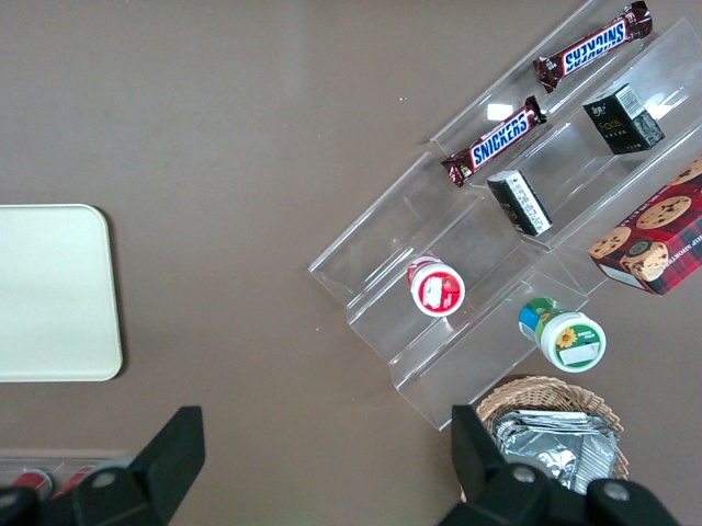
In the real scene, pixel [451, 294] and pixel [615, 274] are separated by 16 centimetres, point to point.
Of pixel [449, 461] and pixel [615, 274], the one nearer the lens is pixel [615, 274].
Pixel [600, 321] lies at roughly 63 centimetres from the camera.
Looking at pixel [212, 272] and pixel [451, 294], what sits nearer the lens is pixel [451, 294].
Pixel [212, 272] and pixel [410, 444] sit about 39 centimetres from each other.
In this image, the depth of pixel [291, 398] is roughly 64 centimetres.
